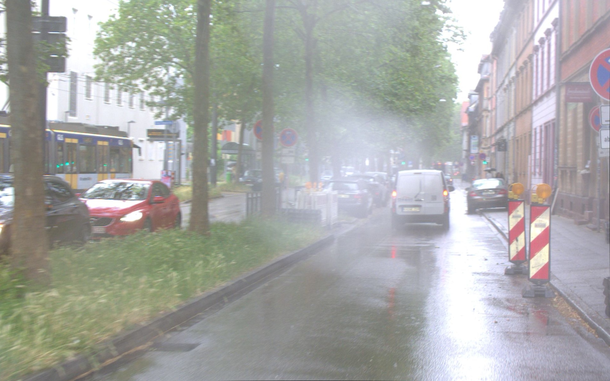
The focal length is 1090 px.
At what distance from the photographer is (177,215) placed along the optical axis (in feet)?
79.6

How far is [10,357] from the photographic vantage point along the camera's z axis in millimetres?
7315

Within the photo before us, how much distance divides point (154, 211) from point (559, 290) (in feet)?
33.3

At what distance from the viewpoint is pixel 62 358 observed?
8041 millimetres

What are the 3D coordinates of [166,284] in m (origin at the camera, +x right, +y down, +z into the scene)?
(-1.31, 0.94, 10.44)

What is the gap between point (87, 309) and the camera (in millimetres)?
9848

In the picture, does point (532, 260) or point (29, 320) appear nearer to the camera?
point (29, 320)

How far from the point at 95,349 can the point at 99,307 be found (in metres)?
0.81

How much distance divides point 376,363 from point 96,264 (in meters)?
5.28

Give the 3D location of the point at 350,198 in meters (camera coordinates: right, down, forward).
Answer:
(1.70, 0.41, 38.67)

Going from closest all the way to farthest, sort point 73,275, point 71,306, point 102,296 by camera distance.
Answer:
point 71,306
point 102,296
point 73,275

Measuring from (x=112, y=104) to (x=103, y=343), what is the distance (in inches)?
2646

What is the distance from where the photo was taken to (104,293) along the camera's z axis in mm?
10525

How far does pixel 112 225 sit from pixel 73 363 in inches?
551

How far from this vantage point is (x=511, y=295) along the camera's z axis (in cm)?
1513

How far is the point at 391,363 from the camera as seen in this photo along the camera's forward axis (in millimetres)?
9307

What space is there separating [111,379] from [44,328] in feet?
2.37

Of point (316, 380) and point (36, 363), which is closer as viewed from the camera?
point (36, 363)

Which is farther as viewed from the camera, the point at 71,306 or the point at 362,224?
the point at 362,224

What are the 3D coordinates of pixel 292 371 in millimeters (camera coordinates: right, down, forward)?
(-87, 1492, 8838)

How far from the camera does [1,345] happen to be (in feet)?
23.9

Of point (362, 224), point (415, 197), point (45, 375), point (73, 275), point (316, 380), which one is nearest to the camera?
point (45, 375)

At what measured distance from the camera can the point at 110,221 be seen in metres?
22.0
